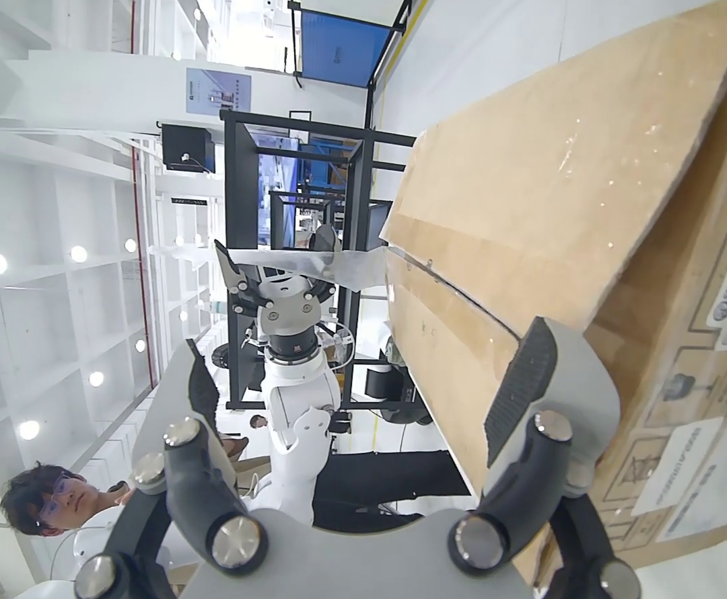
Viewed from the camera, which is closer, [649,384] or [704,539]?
[649,384]

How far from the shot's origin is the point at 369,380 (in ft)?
4.80

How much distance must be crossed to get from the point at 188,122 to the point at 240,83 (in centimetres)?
67.8

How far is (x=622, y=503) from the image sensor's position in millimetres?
124

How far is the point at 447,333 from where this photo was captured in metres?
0.20

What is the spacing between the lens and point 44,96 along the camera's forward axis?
307.2 centimetres

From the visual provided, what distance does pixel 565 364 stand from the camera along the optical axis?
0.253 feet

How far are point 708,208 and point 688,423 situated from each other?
0.08m

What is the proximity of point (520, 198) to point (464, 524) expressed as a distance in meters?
0.13

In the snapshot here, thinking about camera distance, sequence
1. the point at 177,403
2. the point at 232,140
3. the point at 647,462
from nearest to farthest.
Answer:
the point at 177,403 < the point at 647,462 < the point at 232,140

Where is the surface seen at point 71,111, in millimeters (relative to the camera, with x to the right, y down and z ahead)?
(-2942, -1890, 3189)

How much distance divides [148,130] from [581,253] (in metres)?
4.42

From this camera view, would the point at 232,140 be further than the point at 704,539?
Yes

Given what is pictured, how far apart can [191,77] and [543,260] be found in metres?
4.28

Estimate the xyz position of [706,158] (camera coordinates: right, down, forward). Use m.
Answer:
(0.101, -0.042, 0.086)

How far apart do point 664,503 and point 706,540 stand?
0.232 feet

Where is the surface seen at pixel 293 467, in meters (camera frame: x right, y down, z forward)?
(-0.096, 0.232, 0.440)

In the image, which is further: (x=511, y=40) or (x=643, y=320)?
(x=511, y=40)

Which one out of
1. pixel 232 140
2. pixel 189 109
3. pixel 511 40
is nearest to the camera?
pixel 232 140

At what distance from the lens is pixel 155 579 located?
67 millimetres

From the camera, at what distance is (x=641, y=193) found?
89mm

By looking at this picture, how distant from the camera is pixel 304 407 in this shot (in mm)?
430

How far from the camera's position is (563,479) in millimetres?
63
